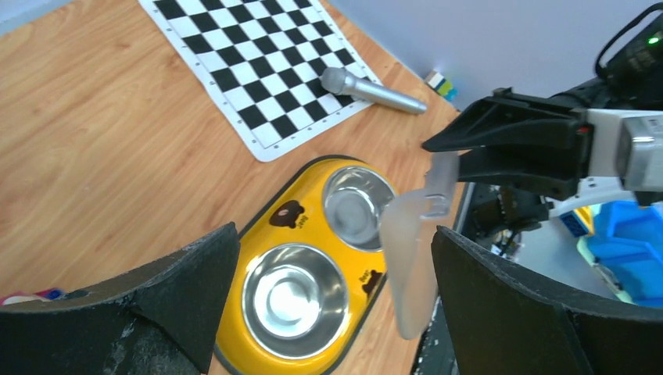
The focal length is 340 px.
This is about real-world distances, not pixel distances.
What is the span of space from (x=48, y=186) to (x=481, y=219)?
2.202 feet

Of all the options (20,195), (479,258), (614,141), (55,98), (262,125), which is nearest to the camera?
(479,258)

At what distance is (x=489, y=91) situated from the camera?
80.5cm

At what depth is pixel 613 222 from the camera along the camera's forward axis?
2.619 ft

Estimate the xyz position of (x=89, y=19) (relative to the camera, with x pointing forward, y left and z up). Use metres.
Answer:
(0.475, 0.353, 0.244)

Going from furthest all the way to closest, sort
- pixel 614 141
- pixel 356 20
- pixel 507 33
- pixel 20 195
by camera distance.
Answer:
1. pixel 356 20
2. pixel 507 33
3. pixel 20 195
4. pixel 614 141

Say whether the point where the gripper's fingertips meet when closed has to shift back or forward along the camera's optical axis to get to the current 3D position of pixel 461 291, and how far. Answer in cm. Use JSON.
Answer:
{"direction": "back", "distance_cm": 3.7}

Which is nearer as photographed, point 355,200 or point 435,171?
point 435,171

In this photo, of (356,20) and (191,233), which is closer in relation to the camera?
(191,233)

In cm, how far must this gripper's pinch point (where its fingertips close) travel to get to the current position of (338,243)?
33.0

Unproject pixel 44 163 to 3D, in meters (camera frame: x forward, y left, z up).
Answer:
(0.389, 0.341, 0.032)

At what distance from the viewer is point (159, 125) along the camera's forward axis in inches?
18.39

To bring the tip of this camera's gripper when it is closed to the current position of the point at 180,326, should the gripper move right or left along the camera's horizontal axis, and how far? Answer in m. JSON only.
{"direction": "left", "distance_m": 0.042}

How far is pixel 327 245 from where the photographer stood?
0.467 metres

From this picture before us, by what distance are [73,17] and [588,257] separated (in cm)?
110.7

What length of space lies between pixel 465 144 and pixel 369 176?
0.262 m

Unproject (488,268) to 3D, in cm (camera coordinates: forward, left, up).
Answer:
(9.7, -4.3, -2.2)

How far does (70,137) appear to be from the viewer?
1.350 ft

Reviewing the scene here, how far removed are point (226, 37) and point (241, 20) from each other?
54mm

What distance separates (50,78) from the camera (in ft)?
1.394

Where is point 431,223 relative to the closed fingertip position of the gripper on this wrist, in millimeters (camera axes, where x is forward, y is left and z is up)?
(91, -68, -6)

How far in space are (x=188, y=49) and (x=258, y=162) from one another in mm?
214

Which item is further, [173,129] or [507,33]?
[507,33]

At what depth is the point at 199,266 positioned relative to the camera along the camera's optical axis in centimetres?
10.5

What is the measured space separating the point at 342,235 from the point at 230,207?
0.163m

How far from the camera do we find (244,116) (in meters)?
0.531

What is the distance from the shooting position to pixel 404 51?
0.815 metres
